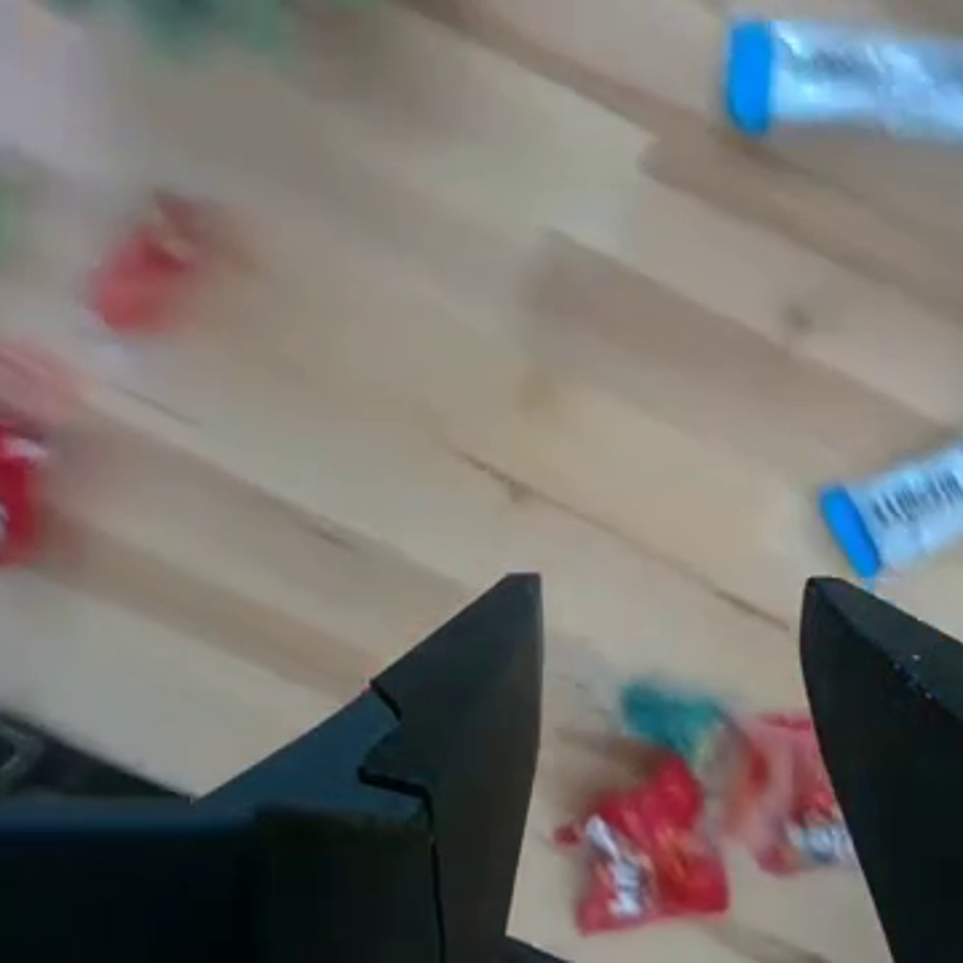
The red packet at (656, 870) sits 27.5cm from the gripper's fingertips.
